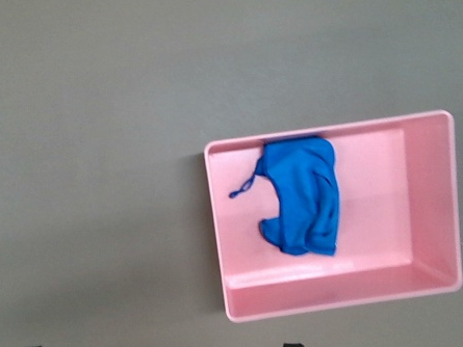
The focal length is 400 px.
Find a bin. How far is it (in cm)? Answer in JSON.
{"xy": [439, 205], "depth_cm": 56.8}
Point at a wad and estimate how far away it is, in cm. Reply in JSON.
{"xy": [303, 193], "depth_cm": 59.5}
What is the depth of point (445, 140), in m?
0.540
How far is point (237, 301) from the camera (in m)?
0.606
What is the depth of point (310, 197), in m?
0.593
